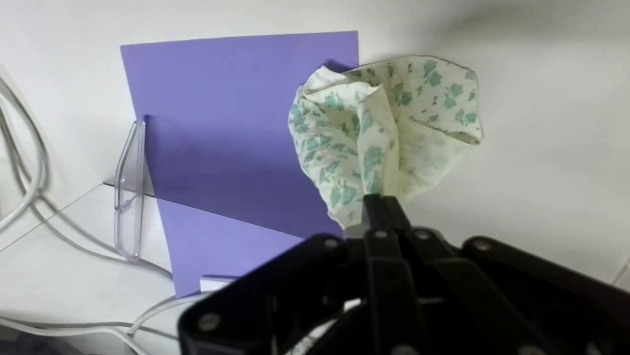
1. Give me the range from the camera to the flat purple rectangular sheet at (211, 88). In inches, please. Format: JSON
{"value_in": 15.9}
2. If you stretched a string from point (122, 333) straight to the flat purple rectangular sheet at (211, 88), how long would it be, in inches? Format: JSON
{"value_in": 15.3}
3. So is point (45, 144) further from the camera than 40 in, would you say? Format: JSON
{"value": false}
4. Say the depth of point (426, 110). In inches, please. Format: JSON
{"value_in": 15.5}
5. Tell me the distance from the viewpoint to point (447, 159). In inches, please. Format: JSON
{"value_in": 15.6}
